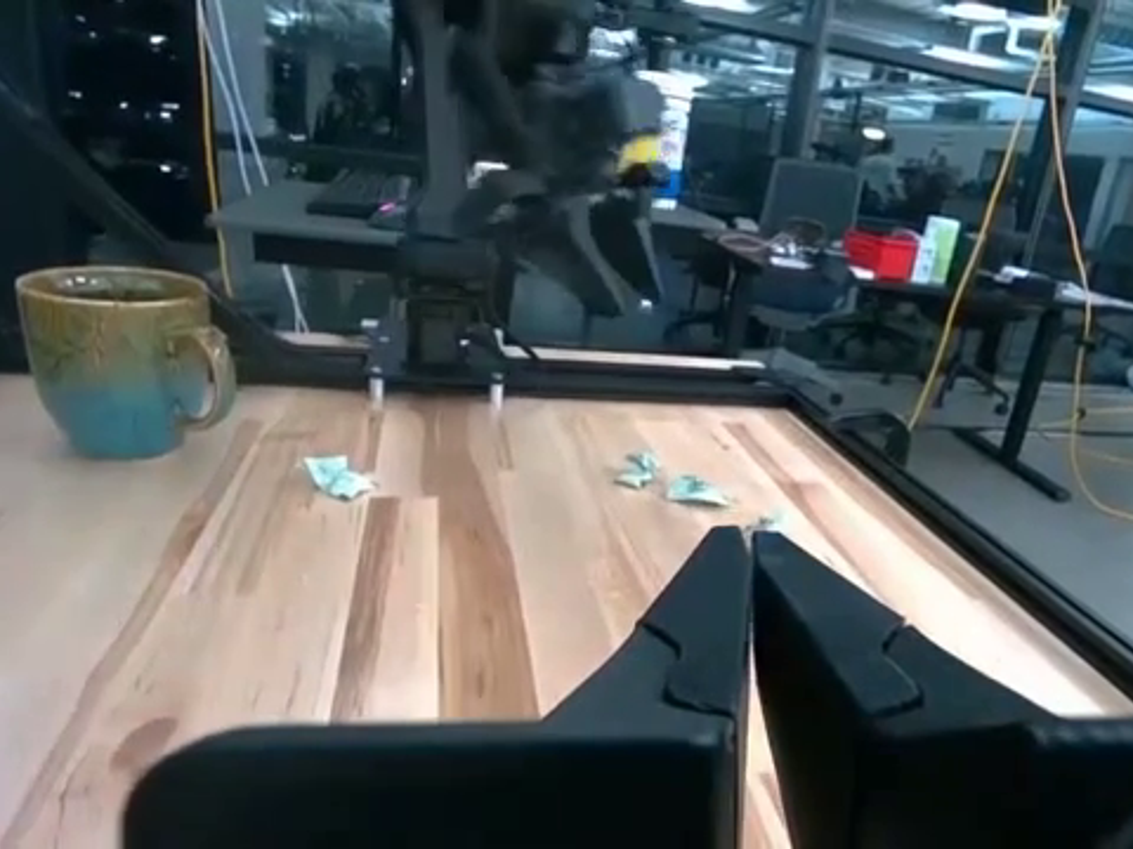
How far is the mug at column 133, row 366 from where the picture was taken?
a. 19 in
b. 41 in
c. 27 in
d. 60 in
a
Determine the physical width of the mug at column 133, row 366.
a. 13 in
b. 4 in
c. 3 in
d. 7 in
b
